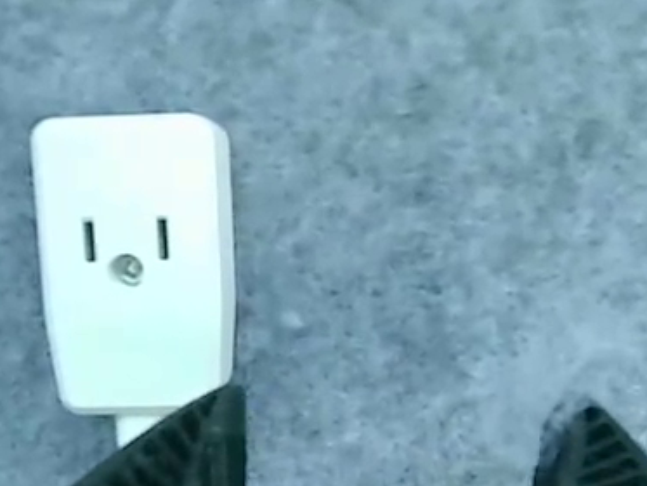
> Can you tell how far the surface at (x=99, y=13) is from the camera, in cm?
14.2 cm
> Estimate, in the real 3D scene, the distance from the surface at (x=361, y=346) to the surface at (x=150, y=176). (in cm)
5.0 cm
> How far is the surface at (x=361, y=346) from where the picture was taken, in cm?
14.4 cm
